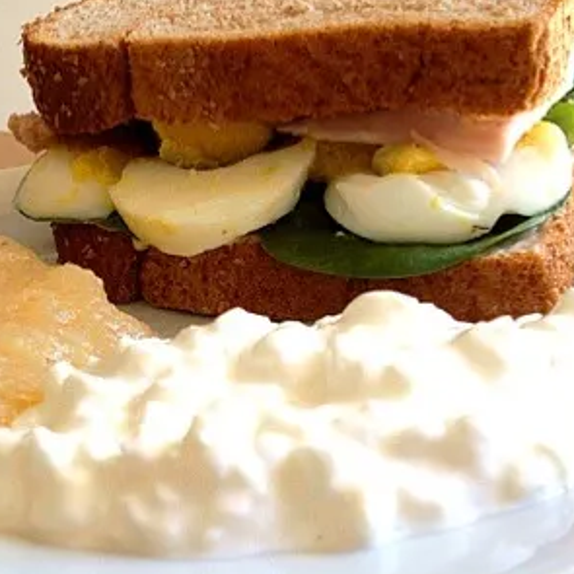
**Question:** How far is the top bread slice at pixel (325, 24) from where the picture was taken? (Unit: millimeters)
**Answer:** 387 millimeters

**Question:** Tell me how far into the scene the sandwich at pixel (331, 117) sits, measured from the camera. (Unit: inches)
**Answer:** 15.4 inches

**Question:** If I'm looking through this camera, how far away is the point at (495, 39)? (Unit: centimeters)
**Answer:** 36.9 centimeters

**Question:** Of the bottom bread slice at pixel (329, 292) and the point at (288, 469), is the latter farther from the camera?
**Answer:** no

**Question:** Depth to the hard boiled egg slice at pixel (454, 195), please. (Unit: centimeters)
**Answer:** 37.8 centimeters

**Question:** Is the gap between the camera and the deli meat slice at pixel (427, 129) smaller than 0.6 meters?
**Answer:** yes

